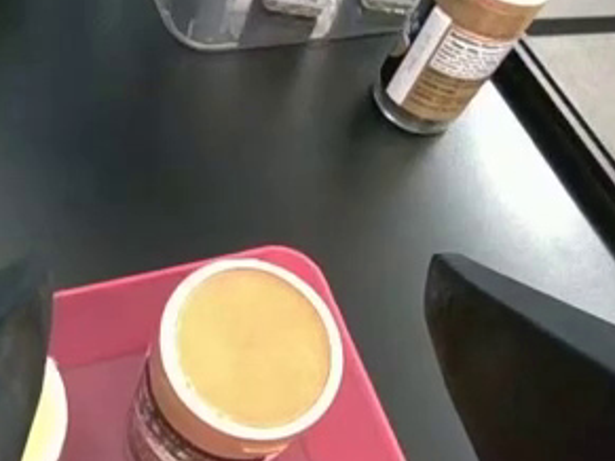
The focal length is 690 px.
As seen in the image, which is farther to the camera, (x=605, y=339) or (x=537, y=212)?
(x=537, y=212)

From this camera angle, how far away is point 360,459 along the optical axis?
28.3 cm

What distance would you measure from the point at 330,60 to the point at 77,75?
172mm

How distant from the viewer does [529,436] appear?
90 mm

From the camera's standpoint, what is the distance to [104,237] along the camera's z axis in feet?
1.124

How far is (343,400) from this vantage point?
28.7cm

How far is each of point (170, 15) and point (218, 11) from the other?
0.114 ft

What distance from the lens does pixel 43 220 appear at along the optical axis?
1.102ft

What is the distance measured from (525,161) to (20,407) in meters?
0.429

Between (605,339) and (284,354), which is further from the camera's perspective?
(284,354)

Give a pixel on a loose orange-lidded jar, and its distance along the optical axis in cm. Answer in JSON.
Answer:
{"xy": [461, 30], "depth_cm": 38.4}

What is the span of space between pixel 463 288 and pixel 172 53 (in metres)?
0.361

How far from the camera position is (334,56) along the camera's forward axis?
1.546 ft

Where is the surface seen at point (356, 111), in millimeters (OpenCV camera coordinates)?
(30, -77, 449)

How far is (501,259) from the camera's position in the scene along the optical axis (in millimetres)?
422

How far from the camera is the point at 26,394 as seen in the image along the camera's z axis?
0.089 m

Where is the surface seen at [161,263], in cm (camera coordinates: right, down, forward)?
(-7.5, 1.6, 34.7)

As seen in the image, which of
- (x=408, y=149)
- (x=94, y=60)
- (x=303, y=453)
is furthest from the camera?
(x=408, y=149)
